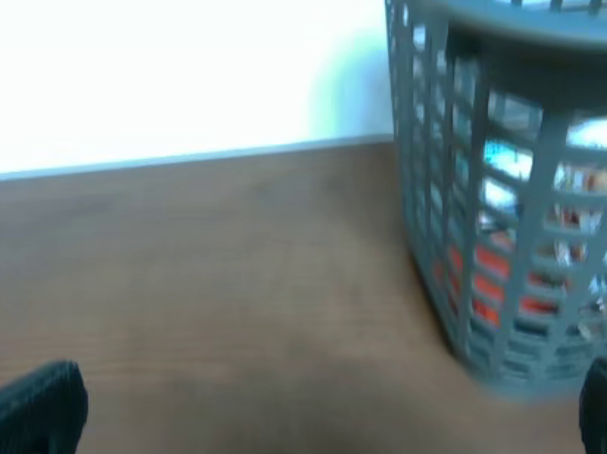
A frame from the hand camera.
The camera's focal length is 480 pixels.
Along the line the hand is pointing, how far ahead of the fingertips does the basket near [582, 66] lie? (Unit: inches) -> Around 3.7 inches.
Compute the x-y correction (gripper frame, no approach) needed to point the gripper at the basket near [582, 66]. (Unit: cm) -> 9.2 centimeters to the right, 4.9 centimeters up.
